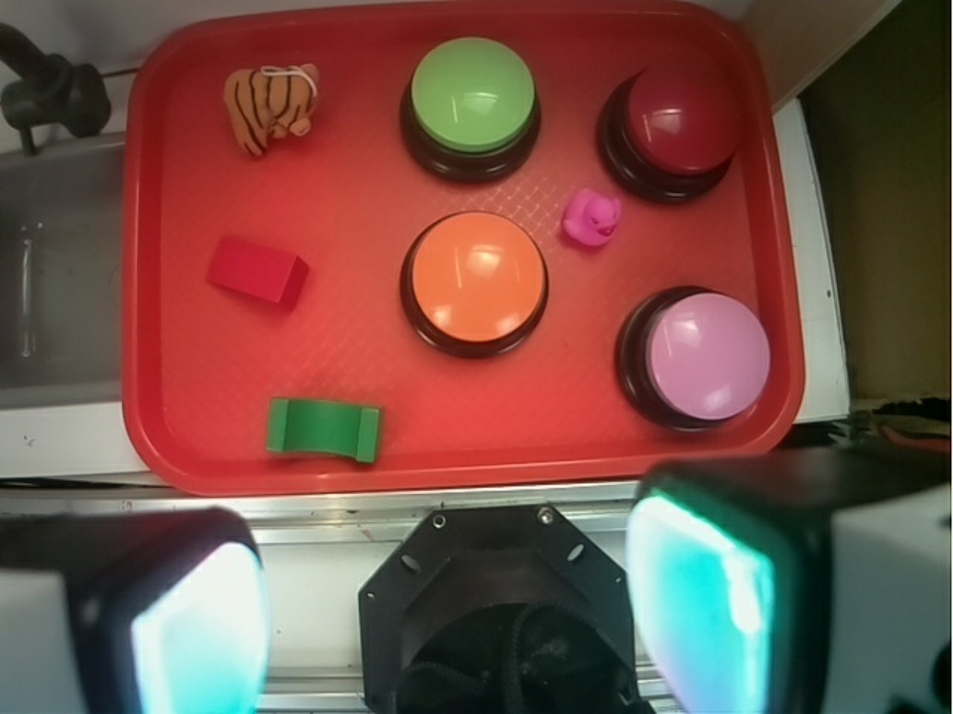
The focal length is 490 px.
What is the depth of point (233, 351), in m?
0.295
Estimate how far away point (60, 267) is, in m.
0.304
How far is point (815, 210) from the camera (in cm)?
30.8
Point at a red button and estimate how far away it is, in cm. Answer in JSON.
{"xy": [681, 125], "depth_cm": 27.7}
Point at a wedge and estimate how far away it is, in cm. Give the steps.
Position in the image: (256, 271)
Opposite edges: (249, 298), (266, 247)
Span in the image = sqrt((266 - 249)**2 + (298 - 247)**2) = 54 px
Real span ~ 3.2 cm
Distance from the camera = focal length * real span / span in the image = 490 * 3.2 / 54 = 29.0 cm
